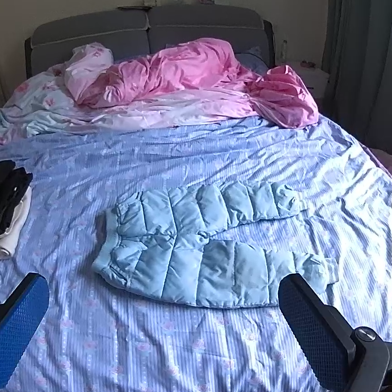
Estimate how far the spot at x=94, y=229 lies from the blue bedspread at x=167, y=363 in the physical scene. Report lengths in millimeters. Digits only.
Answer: 358
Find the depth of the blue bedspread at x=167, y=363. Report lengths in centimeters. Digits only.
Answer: 42.3
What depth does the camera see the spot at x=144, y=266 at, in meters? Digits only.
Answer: 0.529
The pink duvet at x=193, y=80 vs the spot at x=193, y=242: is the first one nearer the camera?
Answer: no
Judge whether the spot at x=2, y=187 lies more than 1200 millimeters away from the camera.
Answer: no
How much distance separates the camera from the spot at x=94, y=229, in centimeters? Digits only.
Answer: 62.8
